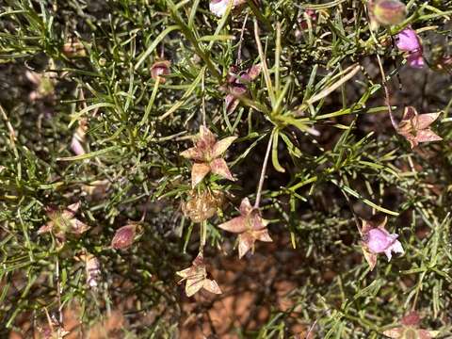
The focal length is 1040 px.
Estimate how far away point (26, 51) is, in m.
0.445
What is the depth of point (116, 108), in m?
0.413
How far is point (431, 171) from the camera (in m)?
0.501
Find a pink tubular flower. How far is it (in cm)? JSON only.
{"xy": [378, 241], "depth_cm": 41.1}
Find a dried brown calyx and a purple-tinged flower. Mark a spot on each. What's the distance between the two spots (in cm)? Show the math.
Dried brown calyx: pixel (202, 204), depth ≈ 39.6 cm
Purple-tinged flower: pixel (208, 156), depth ≈ 38.0 cm
Difference across the image ≈ 1.8 cm
Depth difference = 39.6 − 38.0 = 1.6 cm
Straight-line distance = √(difference across the image² + depth difference²) = √(1.8² + 1.6²) = 2.4 cm
